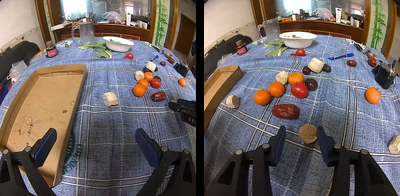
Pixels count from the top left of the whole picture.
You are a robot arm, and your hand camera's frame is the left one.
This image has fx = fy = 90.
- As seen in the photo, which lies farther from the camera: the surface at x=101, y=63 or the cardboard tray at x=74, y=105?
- The surface at x=101, y=63.
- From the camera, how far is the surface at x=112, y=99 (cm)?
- Approximately 19.4 cm.
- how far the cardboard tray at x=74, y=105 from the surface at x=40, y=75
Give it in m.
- Approximately 0.240 m.
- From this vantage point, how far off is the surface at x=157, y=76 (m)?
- Approximately 0.252 m.
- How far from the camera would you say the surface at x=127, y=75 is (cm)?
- Approximately 28.2 cm.
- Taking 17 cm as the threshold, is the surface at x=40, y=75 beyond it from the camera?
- Yes.
